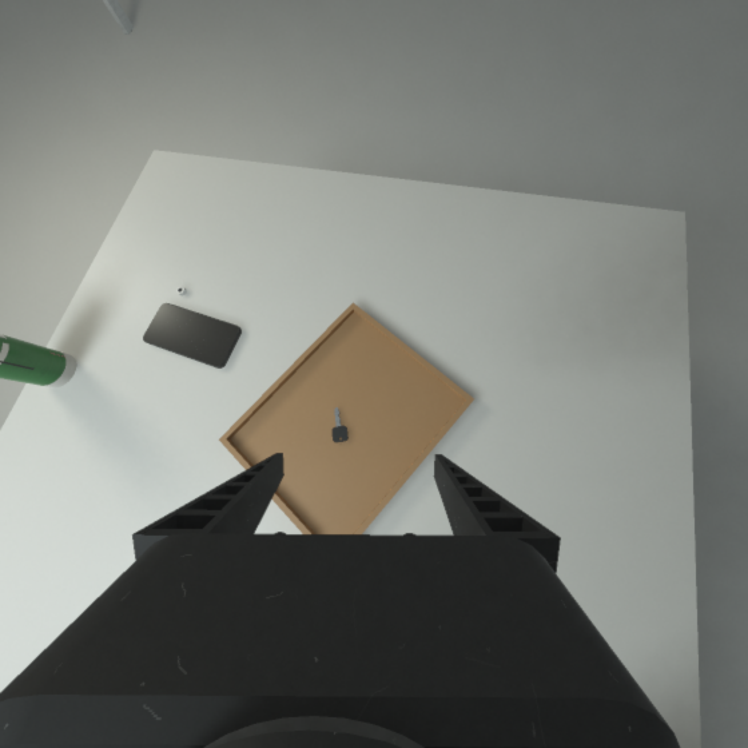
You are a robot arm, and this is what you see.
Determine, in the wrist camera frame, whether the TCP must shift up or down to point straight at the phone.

up

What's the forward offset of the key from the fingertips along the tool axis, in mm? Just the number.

235

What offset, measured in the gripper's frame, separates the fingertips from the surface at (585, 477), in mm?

right by 275, down by 115 and forward by 194

